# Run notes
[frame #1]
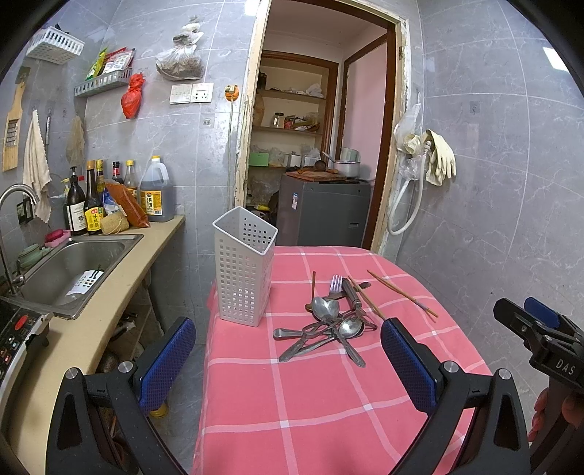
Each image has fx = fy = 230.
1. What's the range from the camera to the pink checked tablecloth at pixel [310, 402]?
Roughly 22.7cm.
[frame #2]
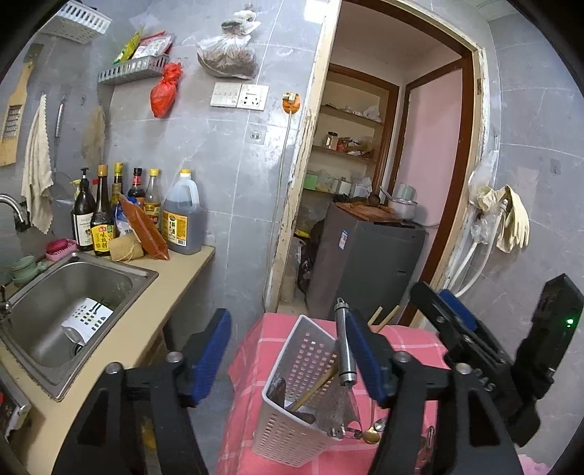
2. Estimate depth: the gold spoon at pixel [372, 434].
Roughly 23.5cm.
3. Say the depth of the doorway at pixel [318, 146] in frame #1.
Roughly 204.4cm.
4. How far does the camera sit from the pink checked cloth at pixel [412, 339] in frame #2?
Roughly 42.9cm.
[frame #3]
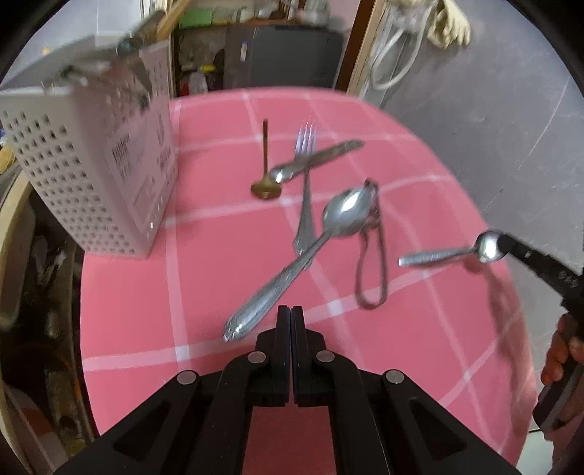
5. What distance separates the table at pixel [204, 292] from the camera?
Roughly 14.2cm.
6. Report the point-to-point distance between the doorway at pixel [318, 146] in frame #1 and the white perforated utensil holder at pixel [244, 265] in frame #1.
Roughly 207.8cm.
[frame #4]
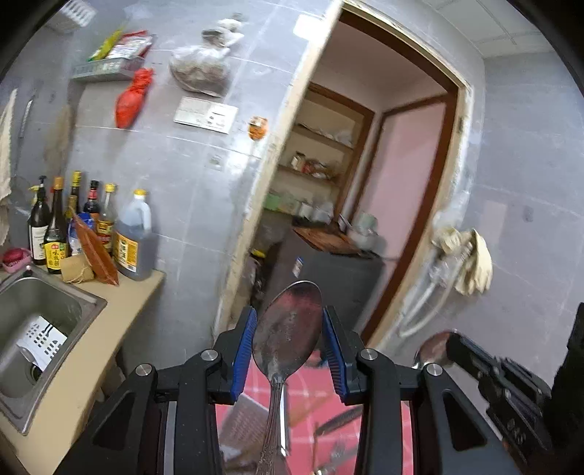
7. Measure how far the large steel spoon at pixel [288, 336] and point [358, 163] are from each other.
Roughly 196.6cm.
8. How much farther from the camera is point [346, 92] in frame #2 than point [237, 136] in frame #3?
137.3cm.
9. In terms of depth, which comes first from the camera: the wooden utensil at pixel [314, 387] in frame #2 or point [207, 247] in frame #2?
The wooden utensil at pixel [314, 387] in frame #2.
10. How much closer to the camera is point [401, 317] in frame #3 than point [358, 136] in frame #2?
163.8cm.
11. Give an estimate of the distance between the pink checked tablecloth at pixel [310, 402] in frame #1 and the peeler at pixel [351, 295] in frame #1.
Roughly 25.2cm.
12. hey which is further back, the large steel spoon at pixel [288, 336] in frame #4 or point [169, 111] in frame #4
Point [169, 111] in frame #4.
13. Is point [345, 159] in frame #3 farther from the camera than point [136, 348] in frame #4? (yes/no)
No.
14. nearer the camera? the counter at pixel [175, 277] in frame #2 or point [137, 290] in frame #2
Point [137, 290] in frame #2.
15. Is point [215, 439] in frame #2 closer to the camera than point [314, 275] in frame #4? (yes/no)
Yes.
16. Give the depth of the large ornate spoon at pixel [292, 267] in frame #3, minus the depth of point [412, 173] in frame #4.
-100.7cm.
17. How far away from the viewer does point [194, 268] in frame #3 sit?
Roughly 15.0cm.
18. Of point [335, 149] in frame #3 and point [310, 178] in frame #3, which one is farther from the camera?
Point [335, 149] in frame #3.
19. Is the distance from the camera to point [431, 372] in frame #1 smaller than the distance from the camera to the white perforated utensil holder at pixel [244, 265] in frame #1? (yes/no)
Yes.
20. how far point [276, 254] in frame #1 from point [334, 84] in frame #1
Roughly 199.6cm.
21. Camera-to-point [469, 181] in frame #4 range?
Roughly 70.1cm.
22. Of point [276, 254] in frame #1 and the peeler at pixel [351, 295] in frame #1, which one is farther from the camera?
Point [276, 254] in frame #1.
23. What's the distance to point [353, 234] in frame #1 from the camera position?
Roughly 147.3cm.
